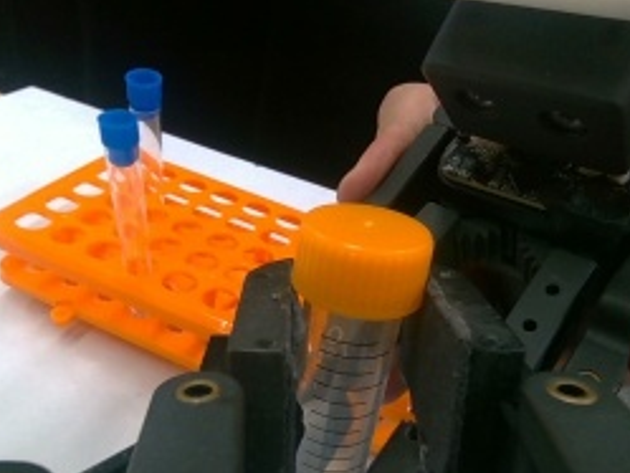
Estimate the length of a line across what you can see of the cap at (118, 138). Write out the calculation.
True size ≈ 2.1 cm
Edge pixels: (118, 110), (118, 163)
Size in pixels = 163 - 110 = 53 px
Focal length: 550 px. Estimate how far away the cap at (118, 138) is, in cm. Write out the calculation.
Distance = focal length * true size / size in pixels = 550 * 2.1 / 53 = 21.8 cm
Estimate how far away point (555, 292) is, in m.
0.119
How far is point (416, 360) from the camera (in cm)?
9.3
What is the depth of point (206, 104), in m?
1.164
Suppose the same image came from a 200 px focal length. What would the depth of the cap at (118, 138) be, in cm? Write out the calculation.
Distance = focal length * true size / size in pixels = 200 * 2.1 / 53 = 7.9 cm
